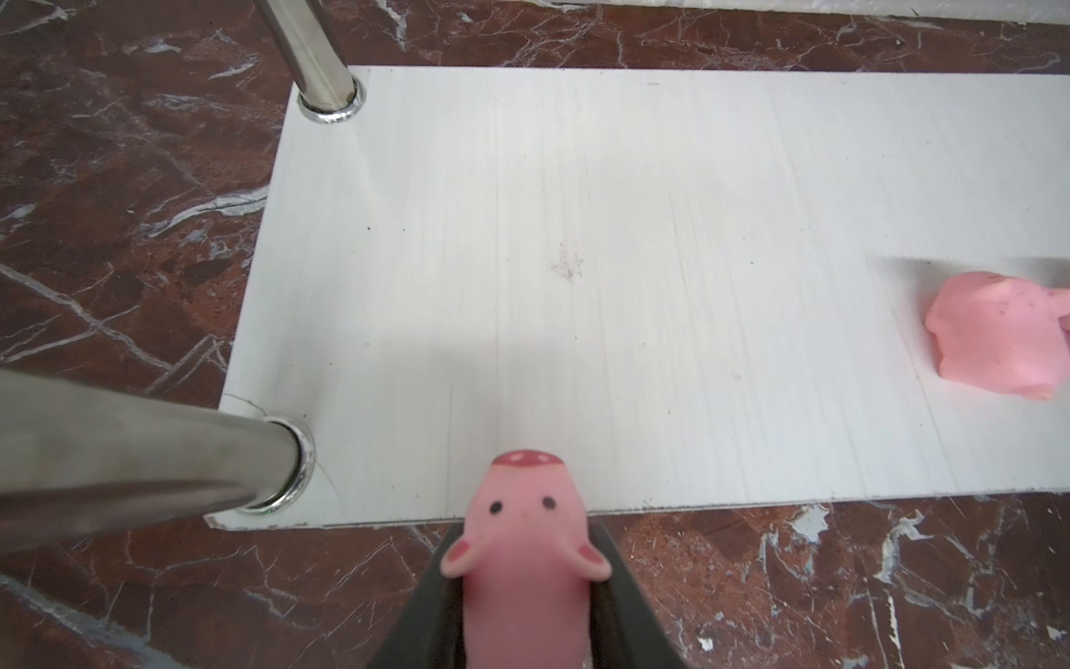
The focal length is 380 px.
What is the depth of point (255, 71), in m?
0.27
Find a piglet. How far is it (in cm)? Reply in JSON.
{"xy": [525, 558], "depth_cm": 7.5}
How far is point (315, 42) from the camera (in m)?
0.15
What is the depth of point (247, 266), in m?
0.23
